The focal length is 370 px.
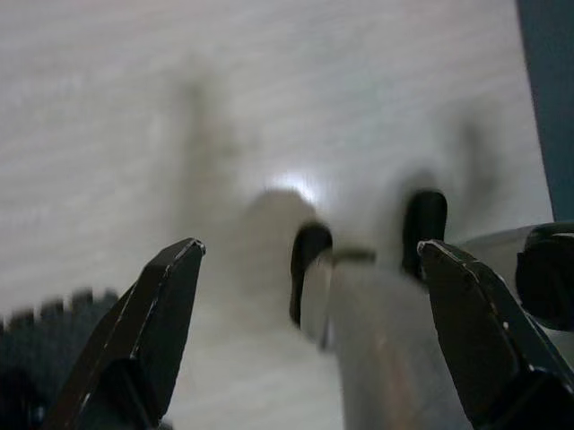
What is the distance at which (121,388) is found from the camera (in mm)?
67

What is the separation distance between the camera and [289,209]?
2.021 ft

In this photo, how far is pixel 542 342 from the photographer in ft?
0.22

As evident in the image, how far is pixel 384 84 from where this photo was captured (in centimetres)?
60.9

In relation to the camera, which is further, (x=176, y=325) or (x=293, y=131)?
(x=293, y=131)

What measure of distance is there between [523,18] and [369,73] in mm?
305

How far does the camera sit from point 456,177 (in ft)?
2.09

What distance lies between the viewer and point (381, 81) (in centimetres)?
60.8

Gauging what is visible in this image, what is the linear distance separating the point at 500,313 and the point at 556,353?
0.43 inches

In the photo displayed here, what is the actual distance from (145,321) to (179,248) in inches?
1.17

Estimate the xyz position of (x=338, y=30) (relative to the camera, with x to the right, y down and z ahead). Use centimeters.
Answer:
(8.0, -30.0, 59.6)

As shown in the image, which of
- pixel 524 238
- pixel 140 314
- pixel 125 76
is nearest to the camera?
pixel 140 314

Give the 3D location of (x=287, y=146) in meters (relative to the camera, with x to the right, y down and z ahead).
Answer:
(-0.004, -0.111, 0.608)

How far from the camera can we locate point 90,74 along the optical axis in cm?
58.9

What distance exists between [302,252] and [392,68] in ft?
1.12

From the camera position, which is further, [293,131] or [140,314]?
[293,131]

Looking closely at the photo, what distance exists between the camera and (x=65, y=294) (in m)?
0.61

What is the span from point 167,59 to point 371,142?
1.199 feet

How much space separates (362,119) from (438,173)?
0.16m

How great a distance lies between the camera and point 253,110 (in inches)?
23.78

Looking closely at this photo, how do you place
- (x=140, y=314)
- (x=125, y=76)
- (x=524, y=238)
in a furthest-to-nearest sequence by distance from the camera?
(x=125, y=76) → (x=524, y=238) → (x=140, y=314)

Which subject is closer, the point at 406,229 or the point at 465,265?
the point at 465,265

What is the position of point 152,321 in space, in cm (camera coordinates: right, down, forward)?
(-2.8, 2.2, 7.3)
